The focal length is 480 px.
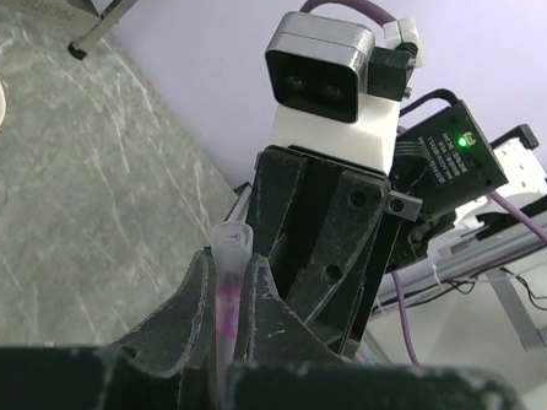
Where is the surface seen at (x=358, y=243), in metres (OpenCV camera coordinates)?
(0.035, 0.016, 0.200)

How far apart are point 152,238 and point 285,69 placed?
36.9 centimetres

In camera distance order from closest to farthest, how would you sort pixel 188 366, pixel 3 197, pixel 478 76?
pixel 188 366 → pixel 3 197 → pixel 478 76

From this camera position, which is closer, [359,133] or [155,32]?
[359,133]

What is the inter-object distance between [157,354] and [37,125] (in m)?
0.462

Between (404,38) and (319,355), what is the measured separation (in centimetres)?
16.6

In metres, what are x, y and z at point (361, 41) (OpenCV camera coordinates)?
(0.035, -0.065, 0.192)

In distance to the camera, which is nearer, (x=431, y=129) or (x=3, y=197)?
(x=431, y=129)

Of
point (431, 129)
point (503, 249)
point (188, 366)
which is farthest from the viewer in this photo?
point (503, 249)

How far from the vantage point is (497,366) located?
965mm

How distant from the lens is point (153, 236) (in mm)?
538

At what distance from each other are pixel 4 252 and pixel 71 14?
27.9 centimetres

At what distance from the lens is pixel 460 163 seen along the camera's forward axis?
264 millimetres

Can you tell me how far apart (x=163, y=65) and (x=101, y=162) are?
0.909ft

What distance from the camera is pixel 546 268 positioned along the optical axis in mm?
765

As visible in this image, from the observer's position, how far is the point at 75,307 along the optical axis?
1.322 ft

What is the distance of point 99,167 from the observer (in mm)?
517

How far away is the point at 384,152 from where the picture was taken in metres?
0.220

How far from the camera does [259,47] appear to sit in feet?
2.326

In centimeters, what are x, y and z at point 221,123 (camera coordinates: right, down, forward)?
(-8.4, -13.0, 76.8)

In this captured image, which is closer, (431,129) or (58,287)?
(431,129)

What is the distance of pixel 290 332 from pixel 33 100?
0.485 meters

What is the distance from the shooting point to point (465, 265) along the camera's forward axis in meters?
0.760
